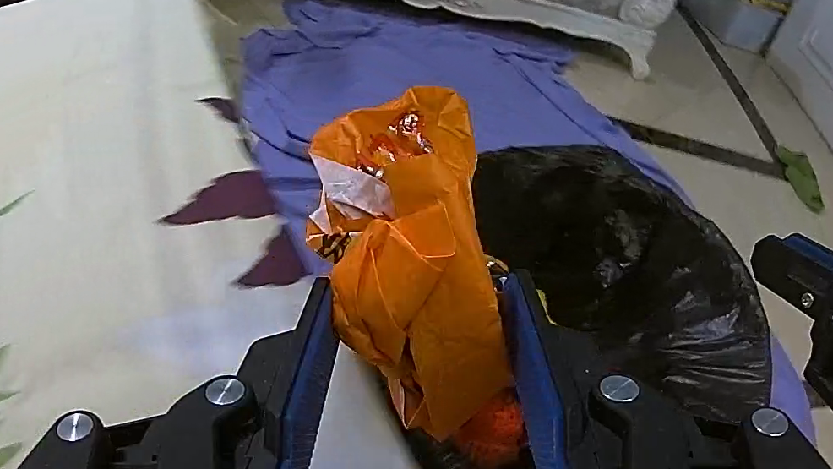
Nudging the black bag @ 627,265 so it sits further from the image's vertical centre line means moving it which way, left or right?
a) left b) right

b)

To put the black bag @ 627,265 dead centre, is aiming the camera a bit more to the left the correct fix?
a) yes b) no

b)

